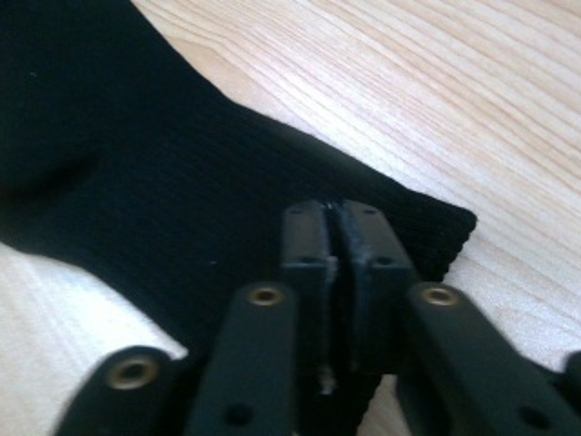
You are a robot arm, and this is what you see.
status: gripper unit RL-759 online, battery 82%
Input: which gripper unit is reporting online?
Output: RL-759
Input: The sock @ (177, 182) or the spot at pixel (336, 86): which one is nearer the camera?
Output: sock @ (177, 182)
Input: Depth reading at the spot at pixel (69, 317)? (Unit: centimetres) Digits only.
Output: 11.8
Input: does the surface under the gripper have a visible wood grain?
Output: Yes, it has a light wood grain pattern.
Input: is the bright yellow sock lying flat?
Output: The sock is black, not bright yellow, and it's lying roughly flat.
Input: Depth-wise, the spot at pixel (365, 229) or the spot at pixel (0, 237): which comes first?
Output: spot at pixel (365, 229)
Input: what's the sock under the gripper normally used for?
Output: It's worn on a foot to keep it warm and comfortable, usually inside a shoe.
